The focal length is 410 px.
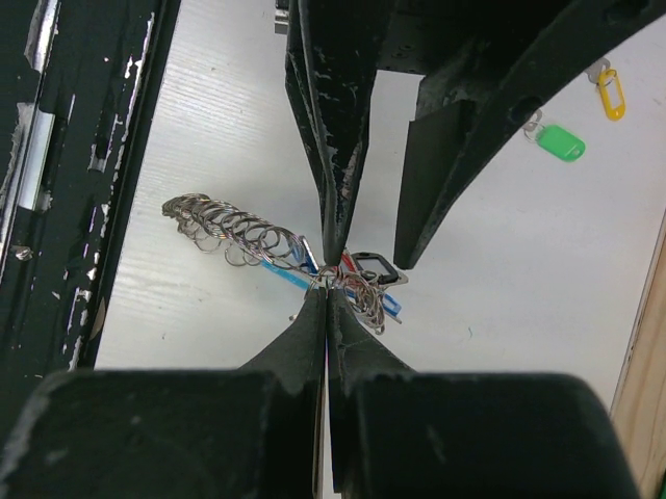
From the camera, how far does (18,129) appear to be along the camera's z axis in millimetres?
276

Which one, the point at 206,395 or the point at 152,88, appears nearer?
the point at 206,395

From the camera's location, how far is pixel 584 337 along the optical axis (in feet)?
1.322

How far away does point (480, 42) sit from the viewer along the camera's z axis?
112 mm

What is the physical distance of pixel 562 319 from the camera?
1.297ft

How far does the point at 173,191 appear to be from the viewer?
307mm

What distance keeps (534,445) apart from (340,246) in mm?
122

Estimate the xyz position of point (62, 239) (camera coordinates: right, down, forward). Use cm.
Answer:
(-19.6, -0.8, 29.2)

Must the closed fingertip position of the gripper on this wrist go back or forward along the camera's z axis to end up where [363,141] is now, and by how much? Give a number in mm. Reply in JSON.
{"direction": "back", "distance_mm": 32}

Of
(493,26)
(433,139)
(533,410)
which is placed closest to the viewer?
(533,410)

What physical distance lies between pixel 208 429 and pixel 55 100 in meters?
0.335

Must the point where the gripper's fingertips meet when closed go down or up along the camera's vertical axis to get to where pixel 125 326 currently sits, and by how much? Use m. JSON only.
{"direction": "down", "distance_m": 0.041}

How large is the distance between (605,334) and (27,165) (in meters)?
0.527

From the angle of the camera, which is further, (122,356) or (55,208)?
(122,356)

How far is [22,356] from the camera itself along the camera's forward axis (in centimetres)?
29.2

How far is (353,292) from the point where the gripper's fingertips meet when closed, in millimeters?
30

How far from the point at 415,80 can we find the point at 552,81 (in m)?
0.263

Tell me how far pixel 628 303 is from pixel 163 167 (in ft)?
1.499

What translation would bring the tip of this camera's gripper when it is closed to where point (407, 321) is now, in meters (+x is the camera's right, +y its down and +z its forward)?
(0.068, 0.046, 0.210)

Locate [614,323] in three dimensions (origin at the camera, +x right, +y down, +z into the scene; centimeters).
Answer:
(28.7, 7.4, 41.0)

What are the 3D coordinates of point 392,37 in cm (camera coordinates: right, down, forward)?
(1.9, -6.7, 12.6)

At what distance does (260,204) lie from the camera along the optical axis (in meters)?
0.322

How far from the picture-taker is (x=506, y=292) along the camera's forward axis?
0.379 metres

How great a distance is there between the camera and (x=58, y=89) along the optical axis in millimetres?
283

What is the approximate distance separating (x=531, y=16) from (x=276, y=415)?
3.79 inches

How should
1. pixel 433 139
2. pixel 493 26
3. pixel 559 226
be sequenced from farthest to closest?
pixel 559 226, pixel 433 139, pixel 493 26

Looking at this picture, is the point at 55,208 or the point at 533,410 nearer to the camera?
the point at 533,410
